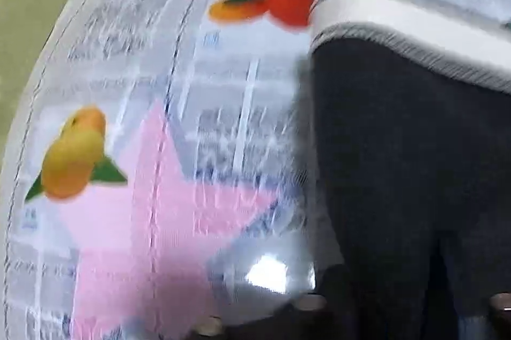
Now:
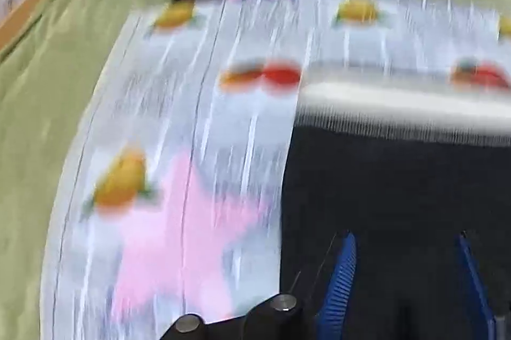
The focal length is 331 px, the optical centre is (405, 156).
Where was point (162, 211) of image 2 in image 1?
[126, 199]
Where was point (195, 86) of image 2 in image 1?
[176, 21]
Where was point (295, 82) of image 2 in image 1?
[307, 21]
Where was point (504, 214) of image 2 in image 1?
out of view
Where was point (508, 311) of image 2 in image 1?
on the gripper
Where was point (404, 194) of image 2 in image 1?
[466, 199]
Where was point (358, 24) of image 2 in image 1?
out of view
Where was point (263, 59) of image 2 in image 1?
out of view
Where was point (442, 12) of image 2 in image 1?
out of view
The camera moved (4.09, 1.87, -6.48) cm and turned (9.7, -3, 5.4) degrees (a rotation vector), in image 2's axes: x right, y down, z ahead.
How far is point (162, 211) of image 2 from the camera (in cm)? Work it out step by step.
Same point in image 1: (126, 199)
Lens distortion: too large to triangulate
Depth by eye ≈ 19.6 cm
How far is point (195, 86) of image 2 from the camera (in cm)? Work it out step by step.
Same point in image 1: (176, 21)
Lens distortion: too large to triangulate
Depth by eye ≈ 26.9 cm
